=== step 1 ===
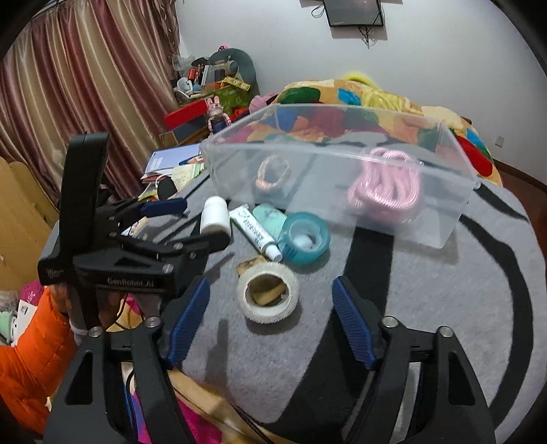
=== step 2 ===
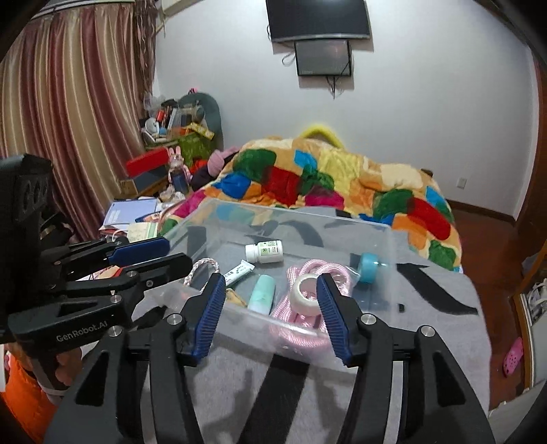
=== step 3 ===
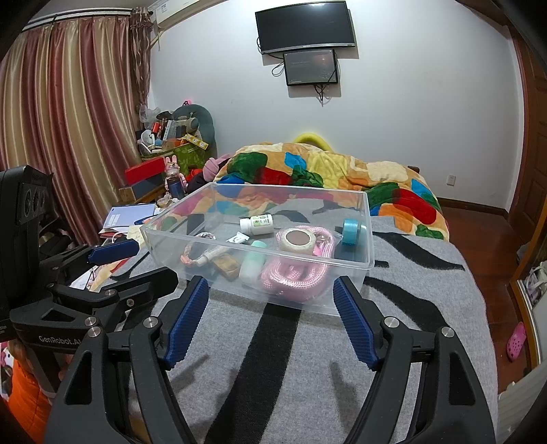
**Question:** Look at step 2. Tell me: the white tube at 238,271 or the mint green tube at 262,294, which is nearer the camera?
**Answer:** mint green tube

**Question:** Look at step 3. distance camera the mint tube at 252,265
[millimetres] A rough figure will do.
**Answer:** 188

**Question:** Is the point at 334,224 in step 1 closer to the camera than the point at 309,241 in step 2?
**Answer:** yes

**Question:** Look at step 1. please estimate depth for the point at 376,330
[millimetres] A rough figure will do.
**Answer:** 69

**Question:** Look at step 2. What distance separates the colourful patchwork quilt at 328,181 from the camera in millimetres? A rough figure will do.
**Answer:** 759

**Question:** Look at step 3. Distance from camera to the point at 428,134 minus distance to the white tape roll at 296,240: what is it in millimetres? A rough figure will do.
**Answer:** 975

